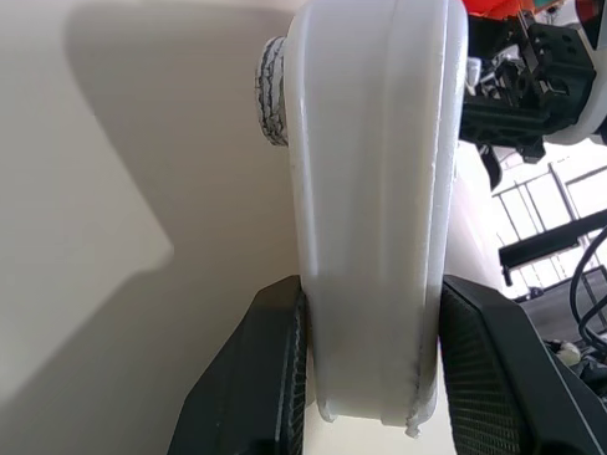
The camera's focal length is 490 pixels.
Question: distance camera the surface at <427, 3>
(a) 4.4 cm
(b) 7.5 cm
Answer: (b) 7.5 cm

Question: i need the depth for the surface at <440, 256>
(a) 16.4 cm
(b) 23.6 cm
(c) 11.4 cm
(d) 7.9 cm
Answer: (d) 7.9 cm

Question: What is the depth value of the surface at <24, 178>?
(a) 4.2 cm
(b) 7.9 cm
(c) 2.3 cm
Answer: (b) 7.9 cm

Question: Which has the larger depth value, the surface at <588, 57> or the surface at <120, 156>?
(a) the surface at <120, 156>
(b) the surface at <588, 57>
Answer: (b) the surface at <588, 57>

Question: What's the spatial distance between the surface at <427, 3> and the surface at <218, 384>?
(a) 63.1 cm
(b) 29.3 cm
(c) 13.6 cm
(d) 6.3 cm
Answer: (d) 6.3 cm

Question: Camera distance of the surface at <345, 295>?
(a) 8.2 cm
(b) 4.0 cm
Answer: (a) 8.2 cm

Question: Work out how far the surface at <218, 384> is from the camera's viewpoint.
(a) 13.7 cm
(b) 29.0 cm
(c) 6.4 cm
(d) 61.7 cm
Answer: (c) 6.4 cm

